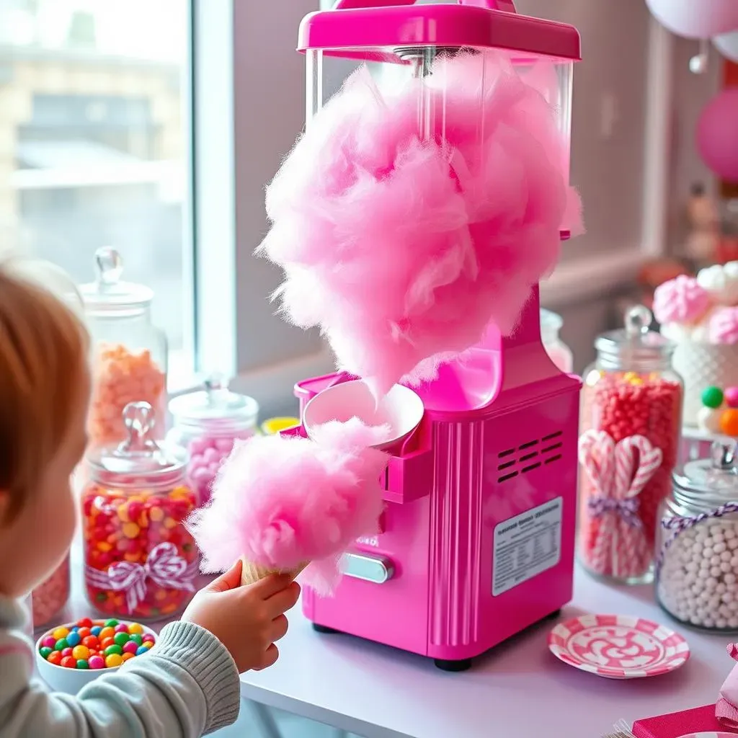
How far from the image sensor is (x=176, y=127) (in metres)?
1.70

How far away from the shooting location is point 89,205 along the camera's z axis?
2.81m

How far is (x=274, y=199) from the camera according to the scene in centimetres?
80

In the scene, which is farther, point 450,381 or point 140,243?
point 140,243

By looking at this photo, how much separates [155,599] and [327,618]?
179 millimetres

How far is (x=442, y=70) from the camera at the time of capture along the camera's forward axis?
0.81 meters

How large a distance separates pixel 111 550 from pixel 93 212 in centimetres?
199

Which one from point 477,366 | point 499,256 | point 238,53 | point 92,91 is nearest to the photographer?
point 499,256

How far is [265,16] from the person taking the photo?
1.40 meters

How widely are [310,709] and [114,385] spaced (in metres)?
0.44

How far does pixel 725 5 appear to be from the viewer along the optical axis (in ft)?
4.98

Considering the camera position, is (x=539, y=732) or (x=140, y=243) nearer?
(x=539, y=732)

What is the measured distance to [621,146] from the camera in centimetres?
264

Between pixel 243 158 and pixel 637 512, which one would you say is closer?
pixel 637 512

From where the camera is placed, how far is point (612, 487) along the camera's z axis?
1.16 meters

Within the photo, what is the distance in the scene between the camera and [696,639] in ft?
3.37

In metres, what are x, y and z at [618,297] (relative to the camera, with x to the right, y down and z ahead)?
(0.63, -0.18, 2.65)

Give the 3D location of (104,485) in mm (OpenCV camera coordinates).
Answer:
(-263, 116, 1043)

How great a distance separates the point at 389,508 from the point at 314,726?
24.6 inches

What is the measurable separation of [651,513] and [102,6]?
105 centimetres

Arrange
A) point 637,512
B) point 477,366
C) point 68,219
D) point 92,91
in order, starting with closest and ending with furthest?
point 477,366 < point 637,512 < point 92,91 < point 68,219

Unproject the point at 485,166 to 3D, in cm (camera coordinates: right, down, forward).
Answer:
(9, -15, 77)

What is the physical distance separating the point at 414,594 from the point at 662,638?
0.26 m
